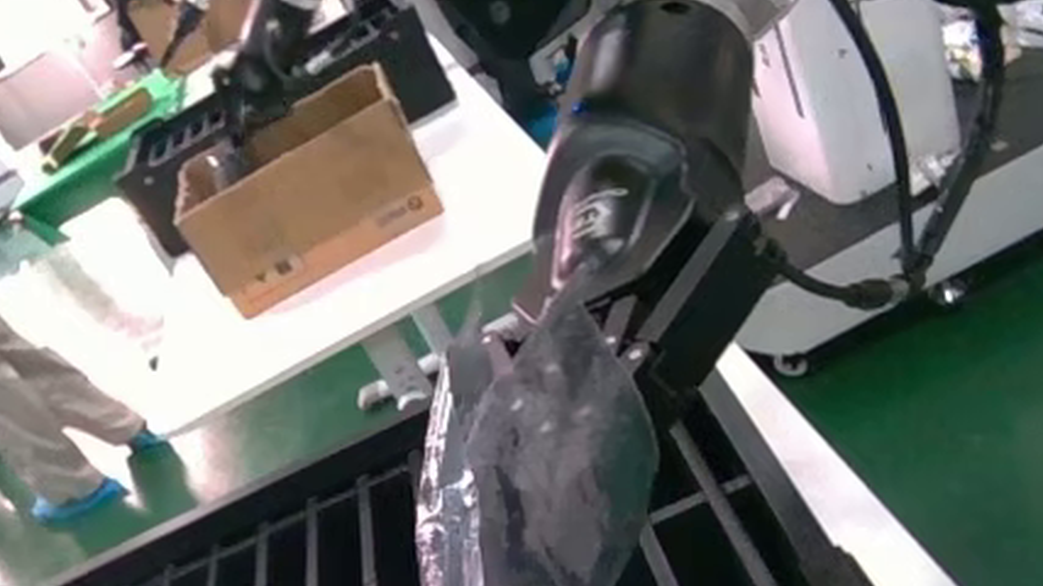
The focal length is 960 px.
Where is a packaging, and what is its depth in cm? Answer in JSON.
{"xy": [338, 186], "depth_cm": 119.9}
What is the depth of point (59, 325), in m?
4.10
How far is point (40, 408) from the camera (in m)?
2.61
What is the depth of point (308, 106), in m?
1.35
